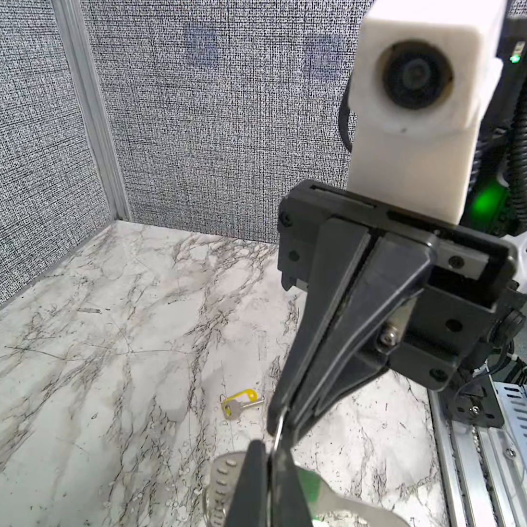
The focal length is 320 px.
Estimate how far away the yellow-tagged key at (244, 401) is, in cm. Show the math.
Real size ≈ 5.1 cm
Edge pixels: (223, 411), (259, 396)
Apparent size = √((259 − 223)² + (411 − 396)²) = 39 px
Depth = focal length × real size ÷ apparent size = 320 × 5.1 ÷ 39 = 41.8 cm
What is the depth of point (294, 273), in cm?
18.4
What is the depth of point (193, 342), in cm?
51.0
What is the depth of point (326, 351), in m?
0.109
